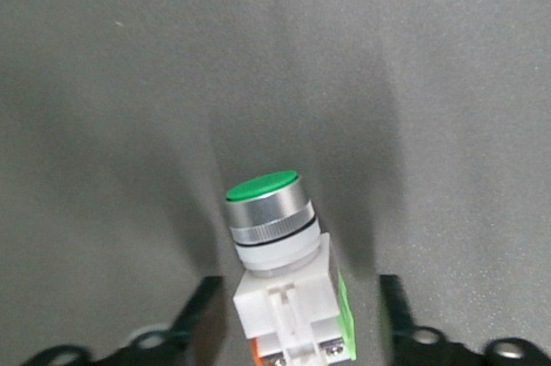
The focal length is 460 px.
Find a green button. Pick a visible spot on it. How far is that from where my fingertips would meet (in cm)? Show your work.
Where the fingertips would meet: pixel (302, 318), depth ≈ 16.4 cm
Green button: pixel (255, 188), depth ≈ 14.3 cm
Forward = object depth - fingertip depth = 14.3 - 16.4 = -2.1 cm
Right of the fingertips ≈ -1.3 cm
Down from the fingertips ≈ -4.9 cm
Distance = √(forward² + right² + down²) = √((-2.1)² + (-1.3)² + (-4.9)²) = 5.5 cm
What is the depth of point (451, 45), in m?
0.159
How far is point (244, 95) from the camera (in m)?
0.163
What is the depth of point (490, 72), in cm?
16.0
